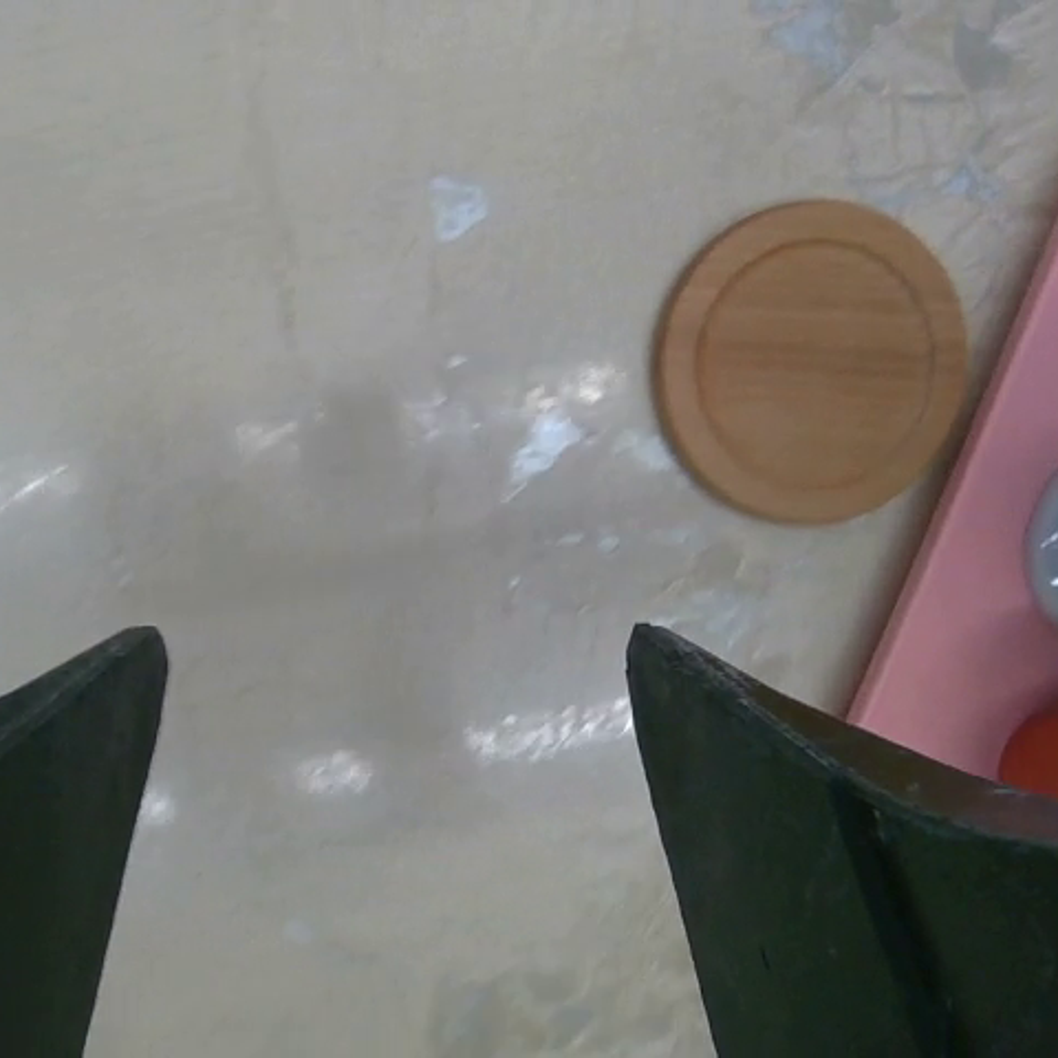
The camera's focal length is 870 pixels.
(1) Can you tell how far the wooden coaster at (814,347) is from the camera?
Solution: About 242 mm.
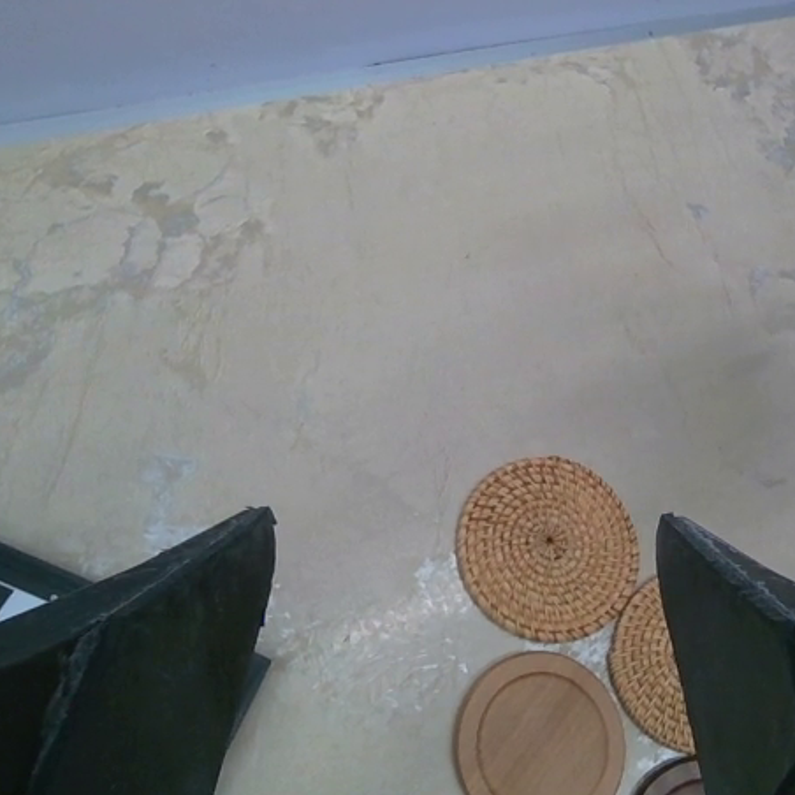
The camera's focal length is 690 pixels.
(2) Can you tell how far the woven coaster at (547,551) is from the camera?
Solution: About 395 mm.
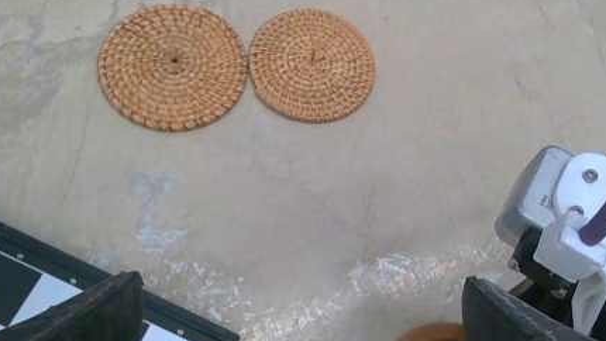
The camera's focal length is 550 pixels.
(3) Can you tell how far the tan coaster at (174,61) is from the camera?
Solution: About 403 mm.
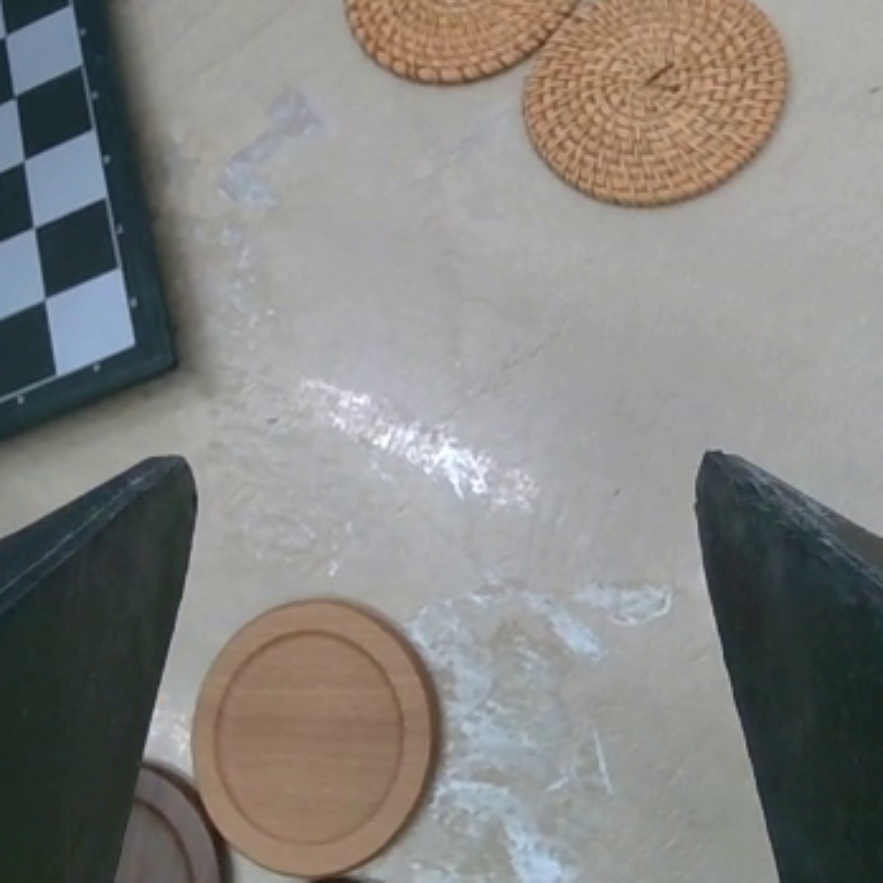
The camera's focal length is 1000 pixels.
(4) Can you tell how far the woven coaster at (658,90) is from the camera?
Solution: About 382 mm.
